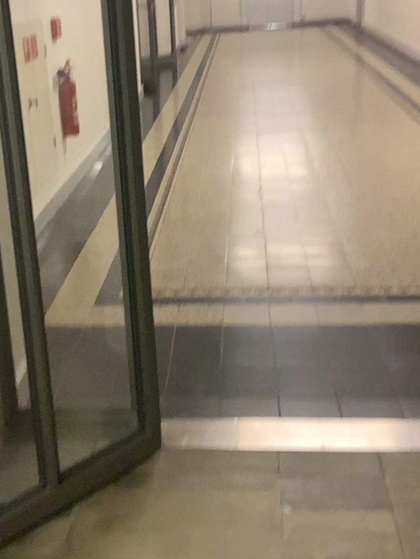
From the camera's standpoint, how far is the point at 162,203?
4597 mm

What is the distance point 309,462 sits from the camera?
251cm

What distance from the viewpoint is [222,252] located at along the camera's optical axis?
4.03 m

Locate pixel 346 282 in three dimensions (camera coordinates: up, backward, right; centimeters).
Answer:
(-1, -388, 65)

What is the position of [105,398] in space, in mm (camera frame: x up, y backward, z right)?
(-389, -2649, -342)

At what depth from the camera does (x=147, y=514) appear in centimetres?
229

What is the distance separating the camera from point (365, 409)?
8.90 feet

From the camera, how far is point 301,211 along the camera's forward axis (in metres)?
4.58

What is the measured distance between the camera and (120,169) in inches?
90.9

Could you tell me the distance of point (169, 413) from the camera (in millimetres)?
2662

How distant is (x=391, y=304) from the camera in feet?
11.7

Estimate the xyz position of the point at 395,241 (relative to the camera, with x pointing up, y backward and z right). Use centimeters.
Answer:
(21, -426, 97)

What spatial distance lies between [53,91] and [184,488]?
120cm
